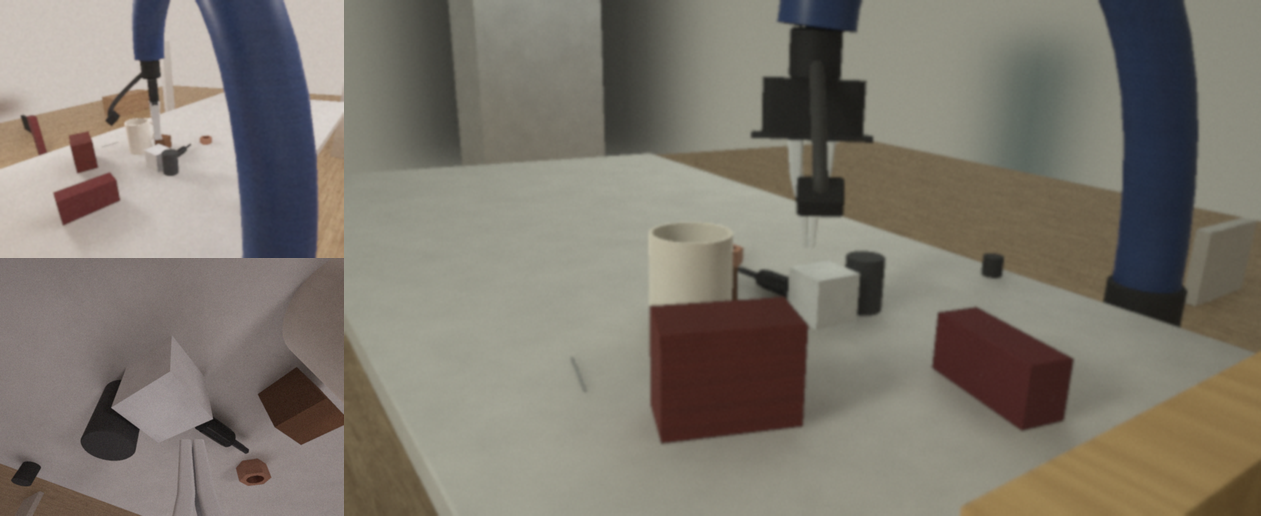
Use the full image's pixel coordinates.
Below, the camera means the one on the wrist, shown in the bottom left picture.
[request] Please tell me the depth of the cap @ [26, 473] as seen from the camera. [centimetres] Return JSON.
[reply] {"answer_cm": 27.1}
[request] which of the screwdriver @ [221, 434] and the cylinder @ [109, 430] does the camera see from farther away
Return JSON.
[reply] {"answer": "screwdriver"}
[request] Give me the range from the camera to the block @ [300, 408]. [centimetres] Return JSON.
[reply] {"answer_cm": 14.6}
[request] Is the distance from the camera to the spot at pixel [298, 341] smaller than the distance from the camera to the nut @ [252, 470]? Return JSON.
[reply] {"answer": true}
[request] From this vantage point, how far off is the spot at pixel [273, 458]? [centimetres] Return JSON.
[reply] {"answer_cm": 26.6}
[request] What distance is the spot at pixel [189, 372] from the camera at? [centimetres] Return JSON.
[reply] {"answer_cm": 14.1}
